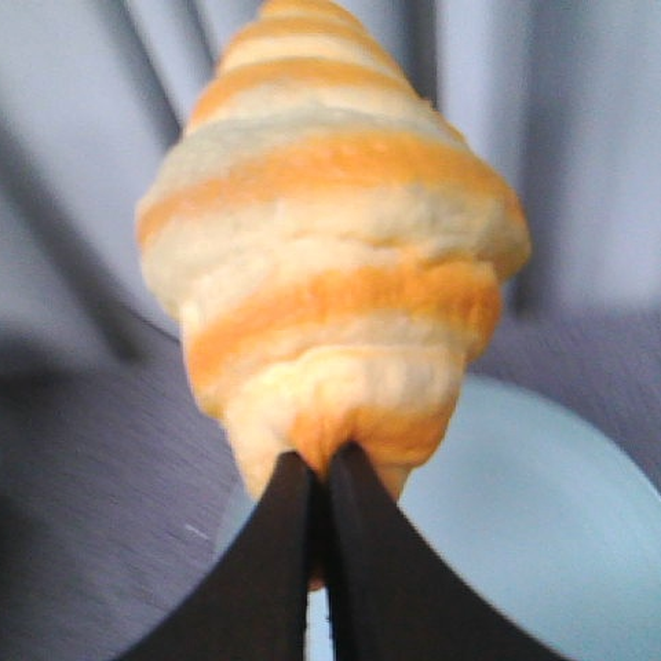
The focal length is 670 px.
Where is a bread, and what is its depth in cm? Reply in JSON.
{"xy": [328, 240], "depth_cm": 11.4}
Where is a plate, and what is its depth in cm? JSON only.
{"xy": [530, 503], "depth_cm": 33.1}
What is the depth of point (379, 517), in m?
0.088
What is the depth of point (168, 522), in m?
0.355
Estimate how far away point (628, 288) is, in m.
0.435
